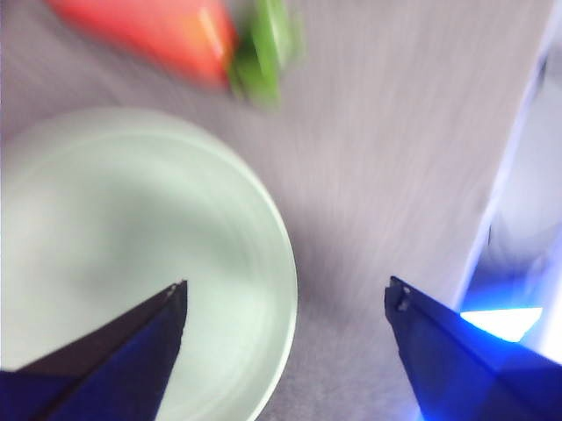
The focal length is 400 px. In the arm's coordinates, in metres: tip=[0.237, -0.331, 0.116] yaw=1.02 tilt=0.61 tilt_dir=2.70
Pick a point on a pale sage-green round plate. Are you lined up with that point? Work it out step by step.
Pale sage-green round plate: at (126, 202)
Where the gripper would land if lowered straight down: (303, 300)
Gap right in the image ≈ -0.108 m
Gap up in the image ≈ 0.061 m
Image right, in the arm's axes = (cos(yaw), sin(yaw)) = (cos(1.02), sin(1.02)) = (0.523, 0.852)
Image up, in the arm's axes = (-sin(yaw), cos(yaw)) = (-0.852, 0.523)
Move = gap right × image right + gap up × image up = -0.108 × (0.523, 0.852) + 0.061 × (-0.852, 0.523) = (-0.108, -0.060) m
Goal = tip + move = (0.237, -0.331) + (-0.108, -0.060) = (0.129, -0.391) m
Distance to move = √((-0.108)² + (-0.060)²) = 0.124 m
Lined up (within 0.02 m)? 0.124 ≥ 0.02, so no
